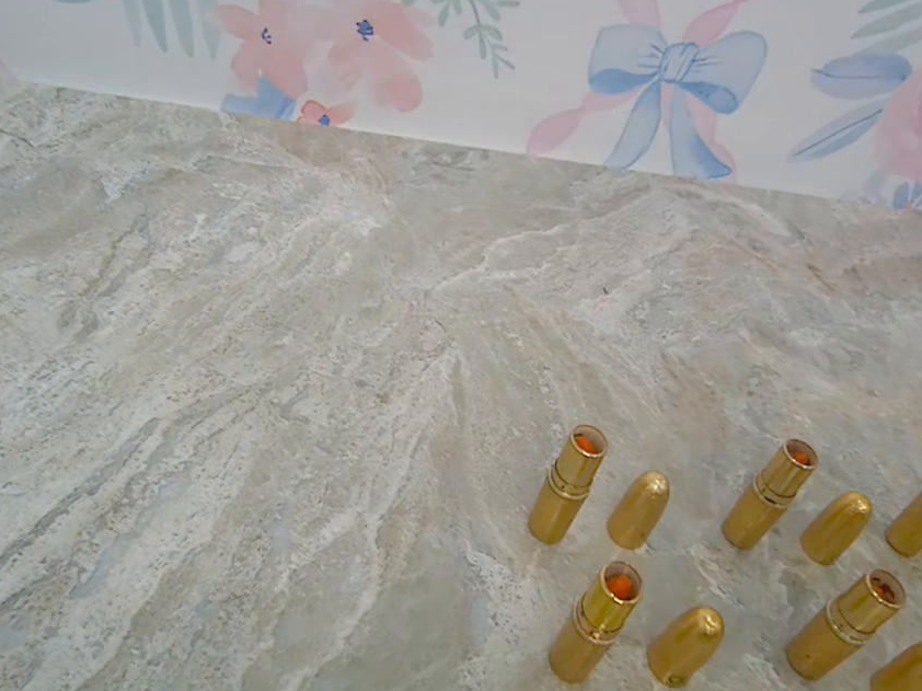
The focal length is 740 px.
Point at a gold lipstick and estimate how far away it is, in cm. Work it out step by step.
Location: (794, 461)
Opposite edges: (730, 543), (809, 445)
Size in pixels = √((809 − 730)² + (543 − 445)²) = 126 px
Actual size ≈ 6.0 cm
Distance from the camera = focal length × actual size / size in pixels = 740 × 6.0 / 126 = 35.2 cm
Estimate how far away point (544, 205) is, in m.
0.529
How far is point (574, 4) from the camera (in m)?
0.531
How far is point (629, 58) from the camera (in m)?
0.565
